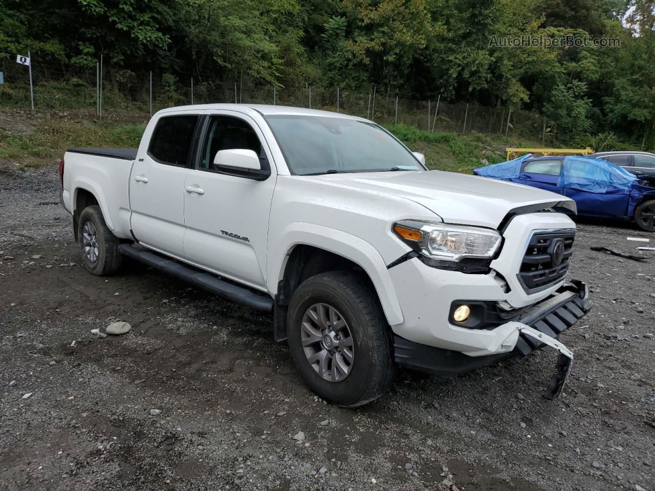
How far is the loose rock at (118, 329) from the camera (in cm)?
426.2
